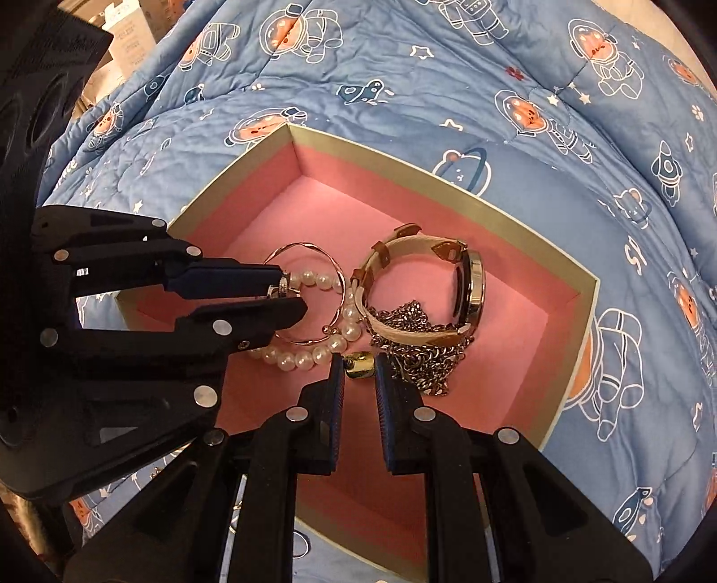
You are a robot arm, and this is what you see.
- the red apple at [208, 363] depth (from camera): red apple not found
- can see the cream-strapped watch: yes
